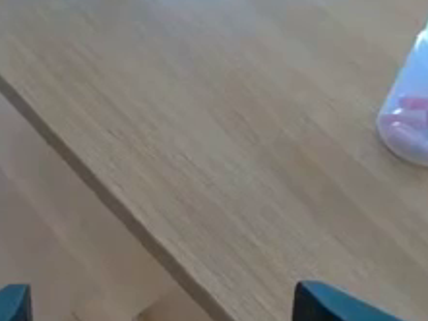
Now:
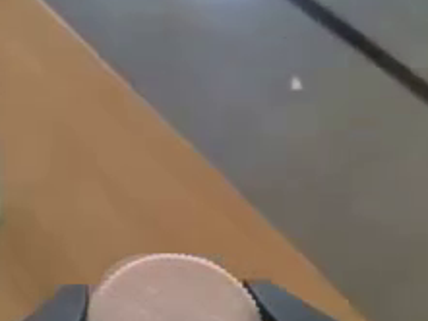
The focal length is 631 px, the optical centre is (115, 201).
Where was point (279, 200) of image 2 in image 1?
hidden
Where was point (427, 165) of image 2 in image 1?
out of view
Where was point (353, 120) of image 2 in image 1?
hidden
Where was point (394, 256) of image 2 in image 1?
hidden
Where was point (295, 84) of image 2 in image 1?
hidden
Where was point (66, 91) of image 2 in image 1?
out of view
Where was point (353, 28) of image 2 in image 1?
out of view
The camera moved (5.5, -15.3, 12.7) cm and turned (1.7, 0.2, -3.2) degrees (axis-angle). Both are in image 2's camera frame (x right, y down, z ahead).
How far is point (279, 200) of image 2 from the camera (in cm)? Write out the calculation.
In image 1: hidden, so can't triangulate
Depth by eye ≈ 142.9 cm
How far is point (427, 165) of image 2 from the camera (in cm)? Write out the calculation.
In image 1: out of view, so can't triangulate
Depth by eye ≈ 151.4 cm
